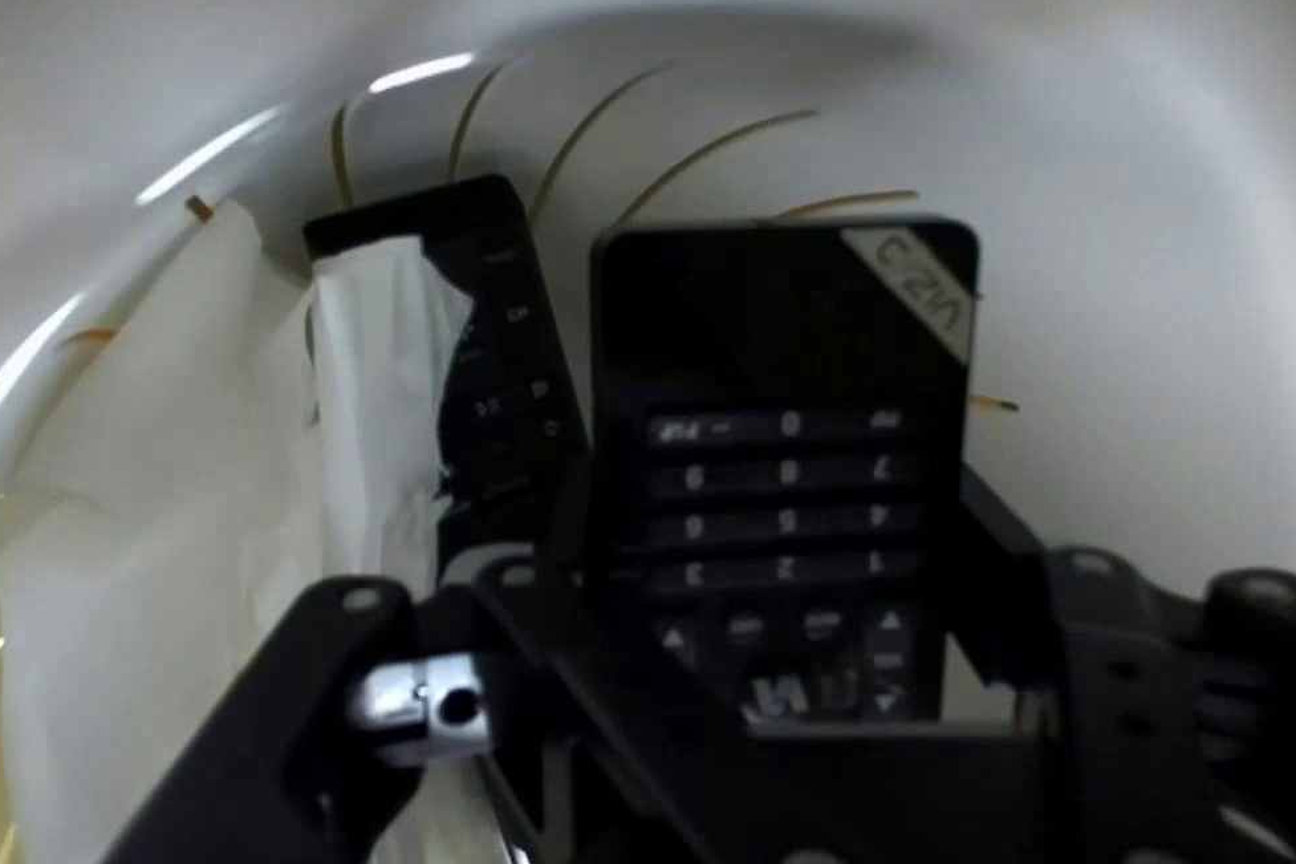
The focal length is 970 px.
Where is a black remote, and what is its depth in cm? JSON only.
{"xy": [780, 331], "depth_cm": 13.9}
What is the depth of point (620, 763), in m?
0.088
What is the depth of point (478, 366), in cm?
21.1
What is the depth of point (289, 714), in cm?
9.6
